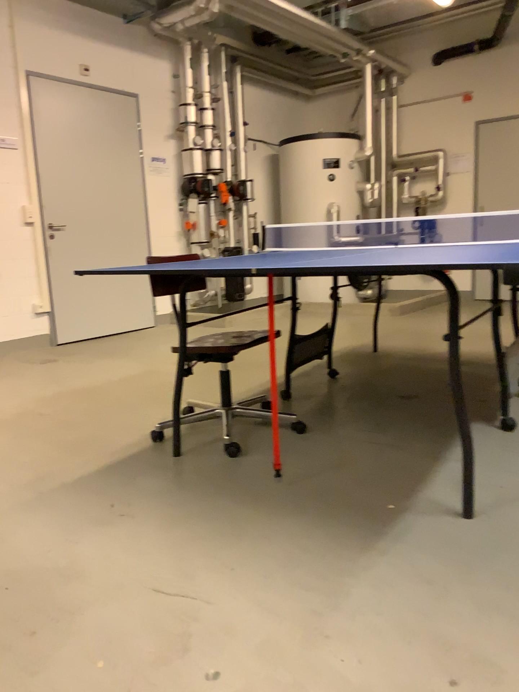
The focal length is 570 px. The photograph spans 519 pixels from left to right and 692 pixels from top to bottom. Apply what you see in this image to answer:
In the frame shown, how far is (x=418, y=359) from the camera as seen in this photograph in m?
3.76

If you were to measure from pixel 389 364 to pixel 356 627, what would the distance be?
254cm

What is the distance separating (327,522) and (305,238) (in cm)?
194

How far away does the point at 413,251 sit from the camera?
1603 mm

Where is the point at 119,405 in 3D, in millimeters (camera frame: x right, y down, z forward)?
(-732, 352, 3014)

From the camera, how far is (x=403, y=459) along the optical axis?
2135mm

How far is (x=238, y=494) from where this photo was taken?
6.28 feet

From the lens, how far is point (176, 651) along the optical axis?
1187 millimetres

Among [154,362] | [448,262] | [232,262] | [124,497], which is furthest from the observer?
[154,362]

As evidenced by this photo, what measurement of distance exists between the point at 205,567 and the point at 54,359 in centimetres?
314

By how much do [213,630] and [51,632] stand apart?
358 millimetres

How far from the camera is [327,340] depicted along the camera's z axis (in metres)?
3.19

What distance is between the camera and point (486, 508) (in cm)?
175

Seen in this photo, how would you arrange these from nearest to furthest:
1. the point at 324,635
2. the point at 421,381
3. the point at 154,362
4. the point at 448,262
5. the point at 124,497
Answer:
the point at 324,635, the point at 448,262, the point at 124,497, the point at 421,381, the point at 154,362

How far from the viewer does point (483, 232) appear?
281 cm

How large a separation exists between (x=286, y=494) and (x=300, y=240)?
1.73 metres

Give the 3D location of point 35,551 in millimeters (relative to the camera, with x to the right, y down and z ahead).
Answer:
(-626, 598, 1610)

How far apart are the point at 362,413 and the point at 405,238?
92cm

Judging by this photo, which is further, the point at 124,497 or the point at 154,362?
the point at 154,362

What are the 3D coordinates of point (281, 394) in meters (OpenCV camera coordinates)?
(0.12, 0.29, 2.98)

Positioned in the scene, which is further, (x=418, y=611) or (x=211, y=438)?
(x=211, y=438)

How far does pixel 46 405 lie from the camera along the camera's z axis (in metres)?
3.08

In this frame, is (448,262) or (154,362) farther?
(154,362)
